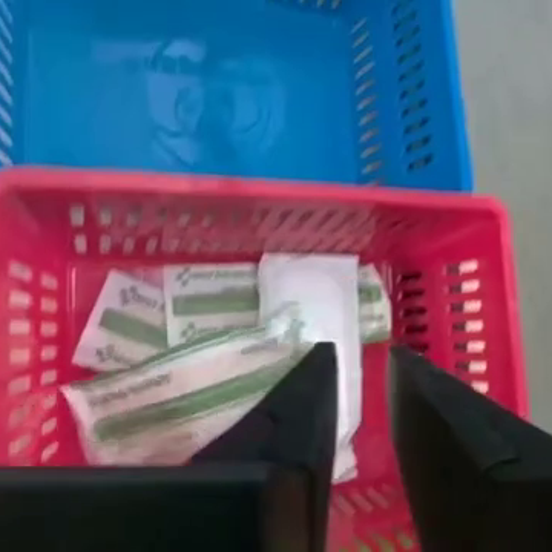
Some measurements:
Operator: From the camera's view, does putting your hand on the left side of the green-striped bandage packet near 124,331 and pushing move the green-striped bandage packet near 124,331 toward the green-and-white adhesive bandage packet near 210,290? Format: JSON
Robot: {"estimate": "yes"}
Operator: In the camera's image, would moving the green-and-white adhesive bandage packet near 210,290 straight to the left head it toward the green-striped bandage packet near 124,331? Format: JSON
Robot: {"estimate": "yes"}
